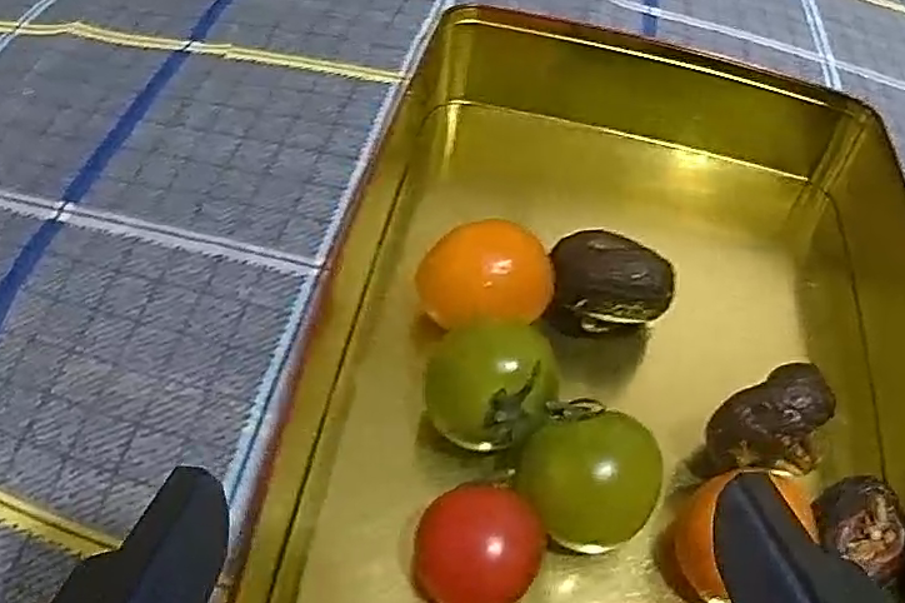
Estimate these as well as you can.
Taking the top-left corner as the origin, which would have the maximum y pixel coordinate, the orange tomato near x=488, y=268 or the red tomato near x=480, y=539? the red tomato
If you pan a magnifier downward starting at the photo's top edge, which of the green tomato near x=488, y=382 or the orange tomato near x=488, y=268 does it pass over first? the orange tomato
